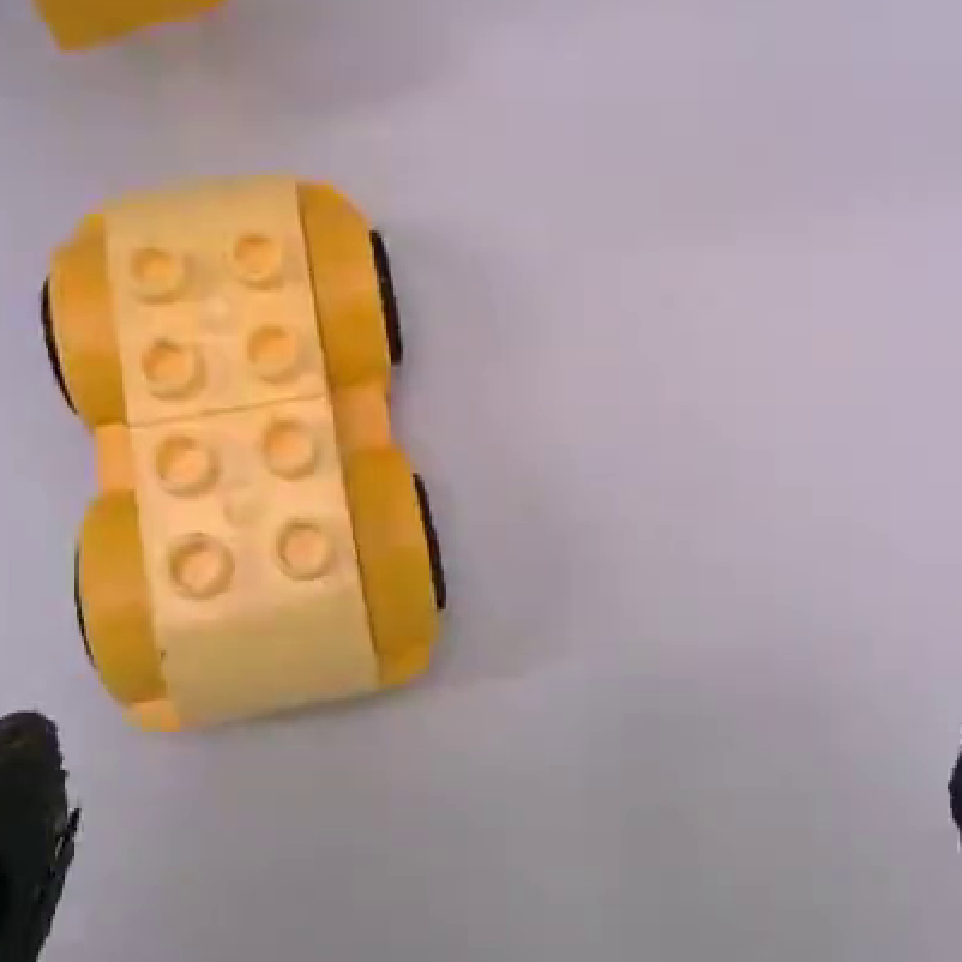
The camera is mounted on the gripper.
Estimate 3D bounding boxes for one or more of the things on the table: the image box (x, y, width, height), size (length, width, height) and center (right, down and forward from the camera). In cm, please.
yellow toy car: [43, 180, 403, 549], [8.7, 5.6, 4.2], [-4.0, -0.5, 16.6] cm

